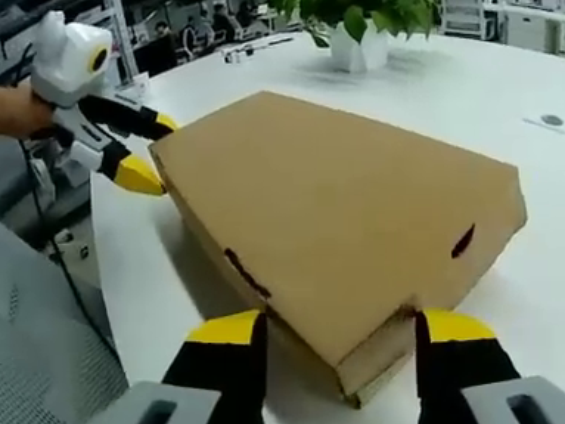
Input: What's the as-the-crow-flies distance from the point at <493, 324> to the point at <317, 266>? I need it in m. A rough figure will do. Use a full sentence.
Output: Measured in 3D, the distance from the point at <493, 324> to the point at <317, 266> is 0.14 m.
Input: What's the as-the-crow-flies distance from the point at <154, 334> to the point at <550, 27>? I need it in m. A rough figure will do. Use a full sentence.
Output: Measured in 3D, the distance from the point at <154, 334> to the point at <550, 27> is 3.41 m.
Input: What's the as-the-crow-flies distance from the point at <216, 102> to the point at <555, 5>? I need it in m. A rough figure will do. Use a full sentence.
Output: Measured in 3D, the distance from the point at <216, 102> to the point at <555, 5> is 5.44 m.
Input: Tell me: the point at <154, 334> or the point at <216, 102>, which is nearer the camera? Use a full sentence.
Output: Of the point at <154, 334> and the point at <216, 102>, nearest the camera position is the point at <154, 334>.
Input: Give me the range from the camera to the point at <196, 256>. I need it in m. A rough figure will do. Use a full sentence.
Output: Looking through the camera, the point at <196, 256> is about 0.30 m away.
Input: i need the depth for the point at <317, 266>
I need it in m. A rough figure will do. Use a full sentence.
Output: In camera coordinates, the point at <317, 266> has a depth of 0.12 m.
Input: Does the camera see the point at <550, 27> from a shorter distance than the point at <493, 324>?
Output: no
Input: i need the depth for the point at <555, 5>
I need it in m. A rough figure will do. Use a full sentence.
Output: The depth of the point at <555, 5> is 2.54 m.
